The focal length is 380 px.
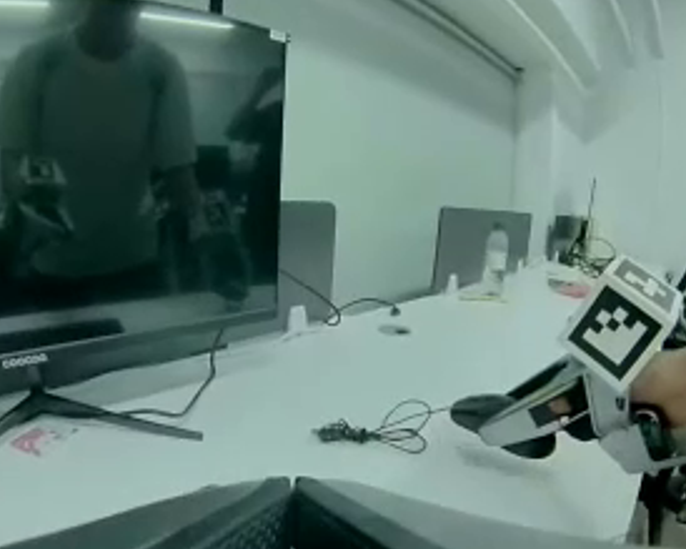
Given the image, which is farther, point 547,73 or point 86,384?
point 547,73

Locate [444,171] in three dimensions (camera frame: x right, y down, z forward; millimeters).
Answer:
(412, -412, 1505)

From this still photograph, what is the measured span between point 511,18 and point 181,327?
5.586ft

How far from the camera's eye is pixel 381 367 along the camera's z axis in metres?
0.61

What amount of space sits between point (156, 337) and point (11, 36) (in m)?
0.34

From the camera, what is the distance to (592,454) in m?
0.40

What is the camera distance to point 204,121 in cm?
37.6

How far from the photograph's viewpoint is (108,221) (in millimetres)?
328

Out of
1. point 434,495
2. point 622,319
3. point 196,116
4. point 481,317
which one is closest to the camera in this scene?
point 622,319

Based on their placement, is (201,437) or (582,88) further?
(582,88)

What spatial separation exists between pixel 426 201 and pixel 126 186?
1248 millimetres

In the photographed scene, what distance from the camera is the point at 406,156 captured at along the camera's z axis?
4.337 feet

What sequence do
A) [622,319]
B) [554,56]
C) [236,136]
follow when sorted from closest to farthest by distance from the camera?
[622,319] → [236,136] → [554,56]

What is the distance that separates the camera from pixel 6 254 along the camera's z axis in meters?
0.26

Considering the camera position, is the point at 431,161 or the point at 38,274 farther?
the point at 431,161

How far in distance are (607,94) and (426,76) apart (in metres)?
1.82

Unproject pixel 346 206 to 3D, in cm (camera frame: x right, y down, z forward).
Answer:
(1.3, -20.7, 115.3)

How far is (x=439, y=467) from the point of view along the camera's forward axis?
37.6cm

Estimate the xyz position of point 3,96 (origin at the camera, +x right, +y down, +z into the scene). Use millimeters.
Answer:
(-288, -162, 234)

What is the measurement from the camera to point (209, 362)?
569mm

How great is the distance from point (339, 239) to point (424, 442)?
80.0cm

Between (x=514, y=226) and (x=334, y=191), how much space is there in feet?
2.46

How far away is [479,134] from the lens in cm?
166.5
